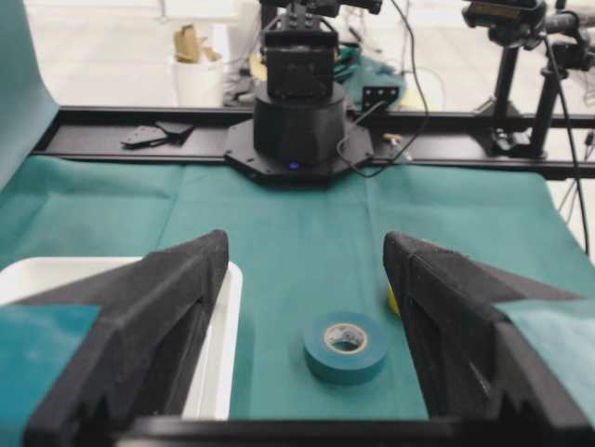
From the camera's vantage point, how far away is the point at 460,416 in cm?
11.9

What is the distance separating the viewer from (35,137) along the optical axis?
33.02 inches

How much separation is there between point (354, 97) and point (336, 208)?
0.361 meters

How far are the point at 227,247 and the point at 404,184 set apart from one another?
0.638 m

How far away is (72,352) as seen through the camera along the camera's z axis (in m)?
0.091

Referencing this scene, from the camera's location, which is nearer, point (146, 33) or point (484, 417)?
point (484, 417)

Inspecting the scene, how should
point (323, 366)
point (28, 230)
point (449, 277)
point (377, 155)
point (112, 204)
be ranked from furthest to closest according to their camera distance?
point (377, 155), point (112, 204), point (28, 230), point (323, 366), point (449, 277)

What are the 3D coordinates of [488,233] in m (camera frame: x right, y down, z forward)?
(0.235, 0.016, 0.689)

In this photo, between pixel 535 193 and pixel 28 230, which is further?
pixel 535 193

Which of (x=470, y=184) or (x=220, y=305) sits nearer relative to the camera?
(x=220, y=305)

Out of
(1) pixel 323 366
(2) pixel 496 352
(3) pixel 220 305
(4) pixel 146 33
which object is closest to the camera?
(2) pixel 496 352

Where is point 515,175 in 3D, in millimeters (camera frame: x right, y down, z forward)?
(307, -59, 794)

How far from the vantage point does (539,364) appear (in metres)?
0.087

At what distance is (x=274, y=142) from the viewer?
31.00 inches

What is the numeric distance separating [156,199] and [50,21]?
386.2 cm

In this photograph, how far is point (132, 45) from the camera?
3.590 meters

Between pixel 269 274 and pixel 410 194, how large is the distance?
24.8 centimetres

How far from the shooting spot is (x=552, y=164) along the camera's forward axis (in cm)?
82.0

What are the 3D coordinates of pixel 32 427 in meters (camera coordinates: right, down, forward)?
(-0.037, 0.030, 0.086)

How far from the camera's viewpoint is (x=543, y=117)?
32.59 inches

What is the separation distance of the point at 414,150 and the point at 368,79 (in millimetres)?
293

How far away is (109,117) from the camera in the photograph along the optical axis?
952 millimetres

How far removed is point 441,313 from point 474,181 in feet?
2.304
